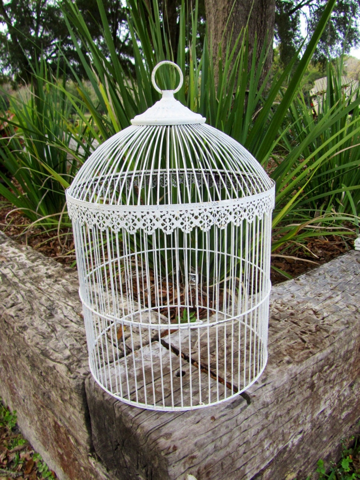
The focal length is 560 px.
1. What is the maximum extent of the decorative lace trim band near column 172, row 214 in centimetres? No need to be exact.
Roughly 27 cm at its longest.
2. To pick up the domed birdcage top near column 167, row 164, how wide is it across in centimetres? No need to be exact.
Maybe 26 cm.
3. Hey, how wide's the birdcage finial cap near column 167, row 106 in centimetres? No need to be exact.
Around 10 cm across.
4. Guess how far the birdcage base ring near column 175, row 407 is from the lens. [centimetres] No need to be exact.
It's 80 cm away.
